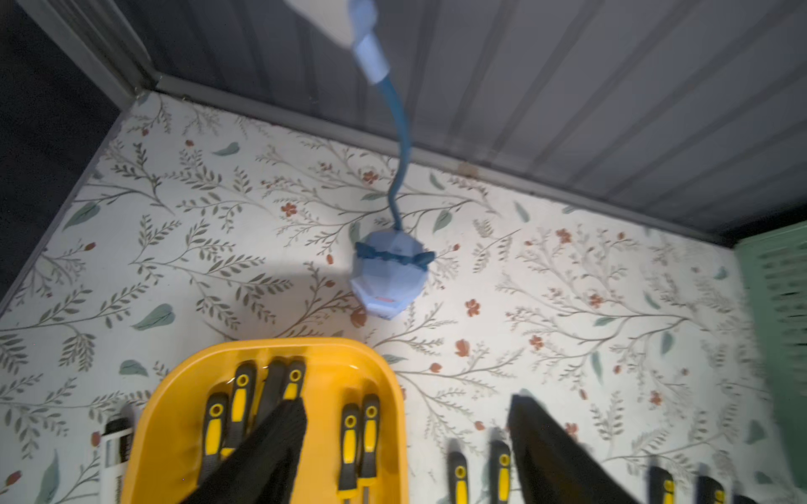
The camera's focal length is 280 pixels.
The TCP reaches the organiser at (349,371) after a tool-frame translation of 0.048 m left, 0.117 m down and 0.119 m forward.
